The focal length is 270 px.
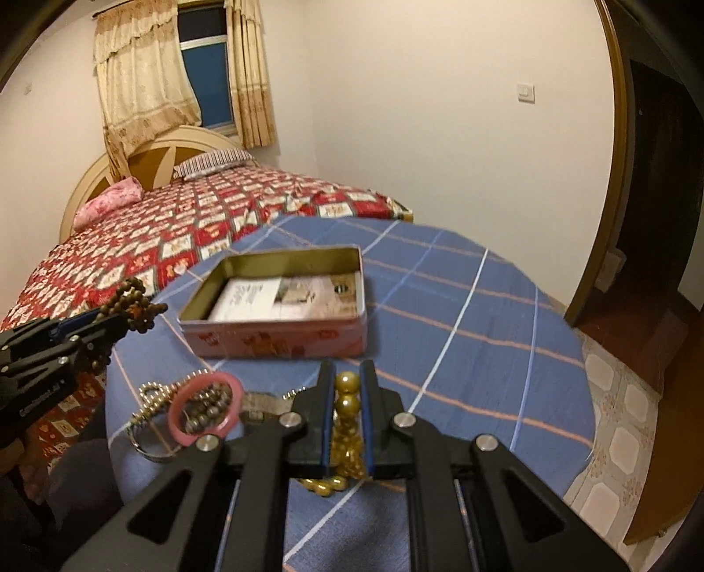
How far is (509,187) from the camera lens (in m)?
1.065

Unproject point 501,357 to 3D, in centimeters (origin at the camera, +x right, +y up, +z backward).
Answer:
(15.9, -5.7, -23.4)

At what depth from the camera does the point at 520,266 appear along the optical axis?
1.197 metres

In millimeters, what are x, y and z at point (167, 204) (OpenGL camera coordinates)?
(-848, 461, -1035)

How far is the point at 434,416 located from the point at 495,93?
4.691 feet

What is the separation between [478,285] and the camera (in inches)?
13.29

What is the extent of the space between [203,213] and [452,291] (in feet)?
2.570

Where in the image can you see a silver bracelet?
(149, 396)

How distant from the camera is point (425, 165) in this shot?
4.757 ft

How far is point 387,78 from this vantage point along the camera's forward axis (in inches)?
51.64

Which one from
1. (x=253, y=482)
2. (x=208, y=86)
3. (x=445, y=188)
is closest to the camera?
(x=253, y=482)

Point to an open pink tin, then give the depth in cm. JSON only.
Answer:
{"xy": [281, 326], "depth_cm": 24.1}

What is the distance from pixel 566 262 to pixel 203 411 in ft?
4.685

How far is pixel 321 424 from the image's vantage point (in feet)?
0.240

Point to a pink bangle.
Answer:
[204, 409]

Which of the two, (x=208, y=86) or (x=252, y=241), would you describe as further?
(x=208, y=86)

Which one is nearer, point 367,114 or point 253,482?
point 253,482

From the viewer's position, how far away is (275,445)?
2.40 inches

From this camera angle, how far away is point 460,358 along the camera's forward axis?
0.244m

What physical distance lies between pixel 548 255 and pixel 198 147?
256.3 centimetres

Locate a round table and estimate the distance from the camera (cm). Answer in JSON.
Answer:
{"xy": [483, 352], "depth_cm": 24.4}
